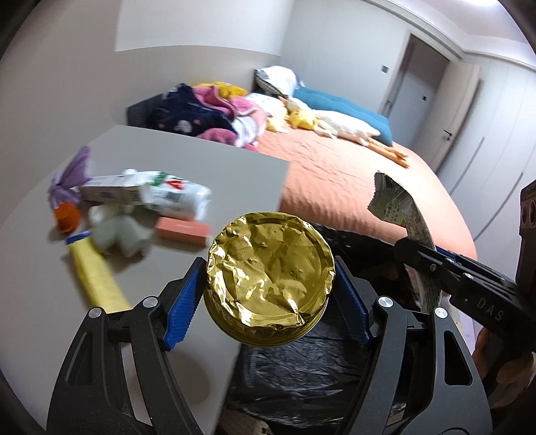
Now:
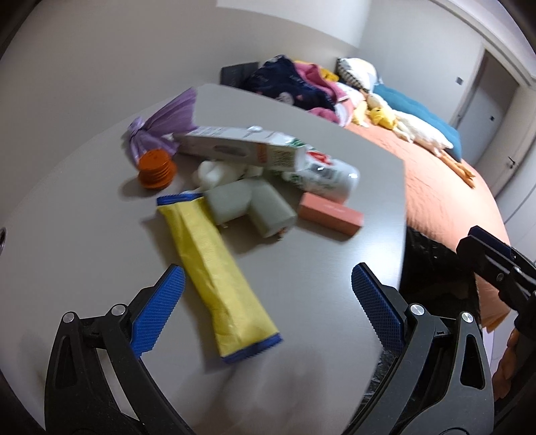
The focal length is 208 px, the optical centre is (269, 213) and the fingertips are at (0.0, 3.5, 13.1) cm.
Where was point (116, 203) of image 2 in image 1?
[46, 246]
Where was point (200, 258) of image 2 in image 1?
[86, 277]
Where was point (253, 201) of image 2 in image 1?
[118, 232]
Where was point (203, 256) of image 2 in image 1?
[88, 276]
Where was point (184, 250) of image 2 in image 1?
[80, 273]
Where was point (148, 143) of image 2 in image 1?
[62, 196]
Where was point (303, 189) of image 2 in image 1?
[162, 214]
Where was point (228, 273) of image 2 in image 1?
[103, 285]
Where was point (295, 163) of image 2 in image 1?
[142, 197]
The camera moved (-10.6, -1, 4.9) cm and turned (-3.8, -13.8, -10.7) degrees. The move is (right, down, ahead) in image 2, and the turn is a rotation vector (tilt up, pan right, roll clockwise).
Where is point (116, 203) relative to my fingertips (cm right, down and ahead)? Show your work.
Match in image 1: (46, 246)
Lens distortion: too large to triangulate
Depth: about 18.1 cm
Right of the camera: about -16.7 cm
Down from the camera: about -1.2 cm
Offset = (right, down, depth) - fingertips = (-16.7, -1.2, 18.1) - (0.0, 3.5, 13.1) = (-16.7, -4.7, 5.0) cm
Between the fingers? no
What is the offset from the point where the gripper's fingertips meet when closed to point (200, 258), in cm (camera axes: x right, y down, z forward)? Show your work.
Match in image 1: (86, 277)
Lens distortion: too large to triangulate
Depth: about 13.8 cm
Right of the camera: about -4.9 cm
Down from the camera: about 3.1 cm
Offset = (right, down, depth) - fingertips = (-4.9, 3.1, 13.8) - (0.0, 3.5, 13.1) = (-4.9, -0.4, 0.7) cm
Between the fingers? maybe
